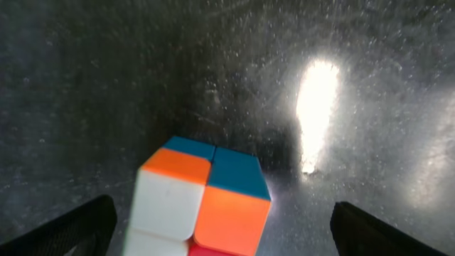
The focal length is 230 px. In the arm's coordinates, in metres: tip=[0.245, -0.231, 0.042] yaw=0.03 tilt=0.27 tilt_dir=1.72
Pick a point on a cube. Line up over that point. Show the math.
Cube: at (202, 203)
Going straight down, the gripper lands at: (227, 201)
Gap right in the image ≈ -0.008 m
Gap up in the image ≈ 0.008 m
Image right, in the arm's axes = (cos(yaw), sin(yaw)) = (cos(0.03), sin(0.03)) = (1.000, 0.030)
Image up, in the arm's axes = (-sin(yaw), cos(yaw)) = (-0.030, 1.000)
Move = gap right × image right + gap up × image up = -0.008 × (1.000, 0.030) + 0.008 × (-0.030, 1.000) = (-0.008, 0.008) m
Goal = tip + move = (0.245, -0.231) + (-0.008, 0.008) = (0.237, -0.223) m
Length of the move = √((-0.008)² + 0.008²) = 0.011 m
Lined up before moving (within 0.02 m)? 0.011 < 0.02, so yes
